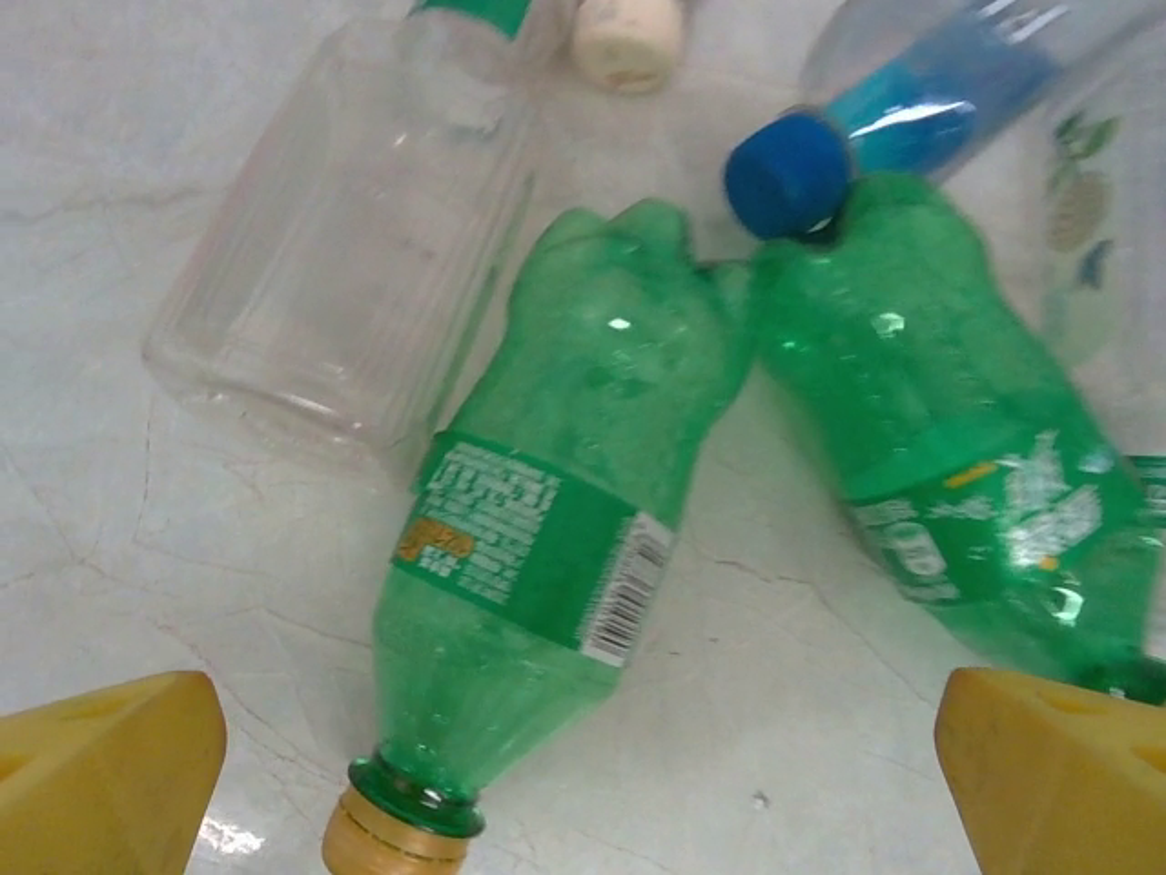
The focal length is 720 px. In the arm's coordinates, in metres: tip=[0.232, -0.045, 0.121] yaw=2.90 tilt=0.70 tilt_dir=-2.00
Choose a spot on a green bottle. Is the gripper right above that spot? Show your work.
Green bottle: at (547, 549)
Where the gripper would land: (539, 676)
Offset right in the image ≈ 0.001 m
Offset up in the image ≈ 0.025 m
Image right, in the arm's axes = (cos(yaw), sin(yaw)) = (cos(2.90), sin(2.90)) = (-0.971, 0.239)
Image up, in the arm's axes = (-sin(yaw), cos(yaw)) = (-0.239, -0.971)
Move = offset right × image right + offset up × image up = 0.001 × (-0.971, 0.239) + 0.025 × (-0.239, -0.971) = (-0.007, -0.024) m
New position = tip + move = (0.232, -0.045) + (-0.007, -0.024) = (0.225, -0.069) m
Length of the move = √((-0.007)² + (-0.024)²) = 0.025 m
Lined up (within 0.02 m)? 0.025 ≥ 0.02, so no
